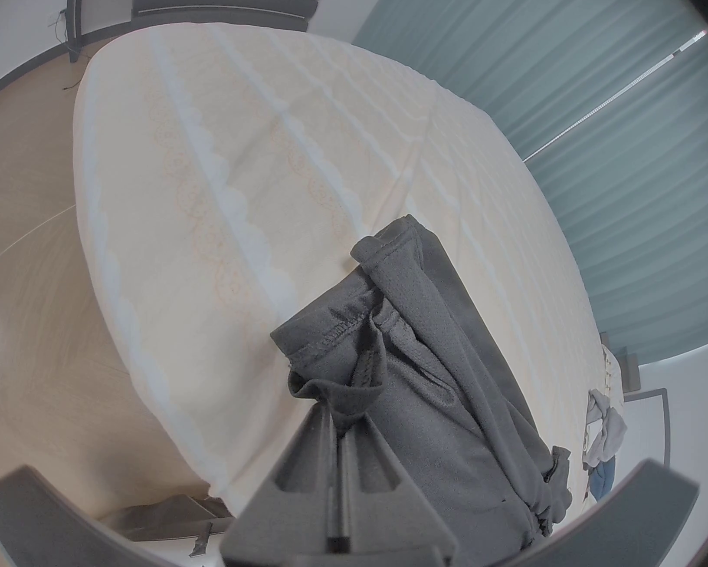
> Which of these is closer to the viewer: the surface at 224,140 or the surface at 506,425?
the surface at 224,140
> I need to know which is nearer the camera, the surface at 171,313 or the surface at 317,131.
the surface at 171,313
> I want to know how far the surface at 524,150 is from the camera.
~109.7 centimetres
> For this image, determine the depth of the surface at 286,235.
~12.3 centimetres
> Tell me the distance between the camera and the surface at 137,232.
~8.2 centimetres
